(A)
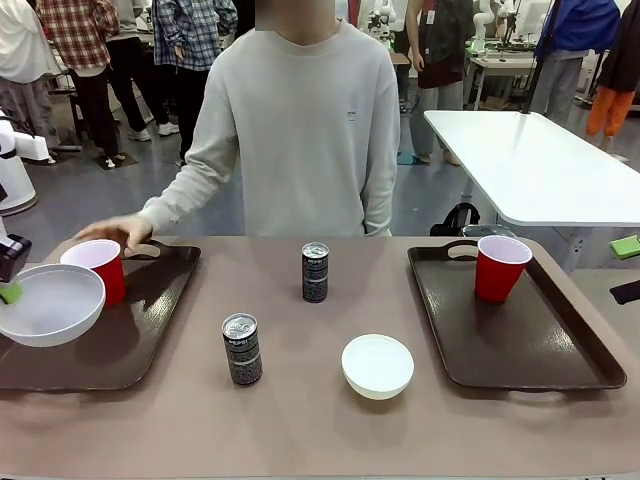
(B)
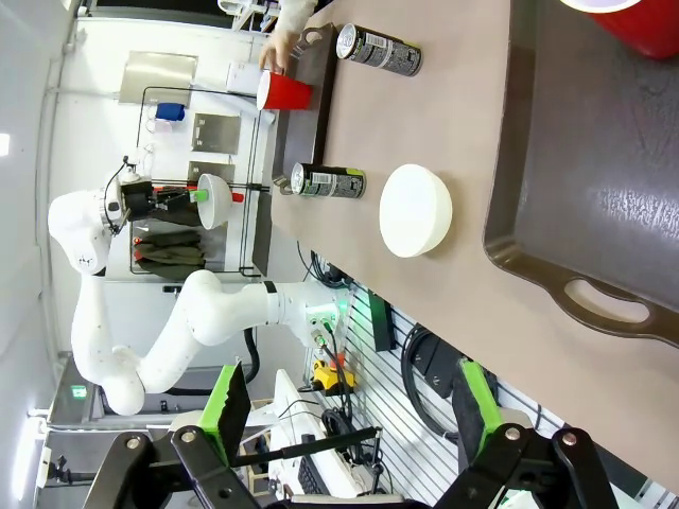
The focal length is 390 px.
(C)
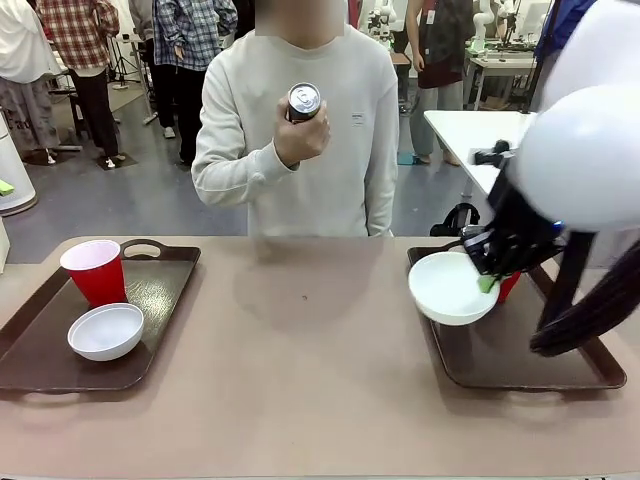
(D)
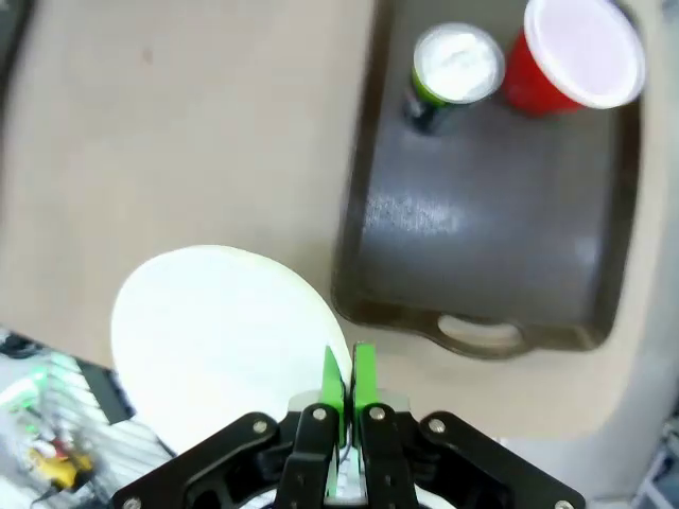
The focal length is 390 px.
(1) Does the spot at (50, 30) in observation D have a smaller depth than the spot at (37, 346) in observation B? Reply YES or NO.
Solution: YES
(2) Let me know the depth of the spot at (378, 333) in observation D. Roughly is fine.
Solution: 1 foot
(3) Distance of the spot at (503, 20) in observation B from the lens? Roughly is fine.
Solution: 1 foot
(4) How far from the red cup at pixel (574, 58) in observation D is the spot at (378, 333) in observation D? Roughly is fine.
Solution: 1 foot
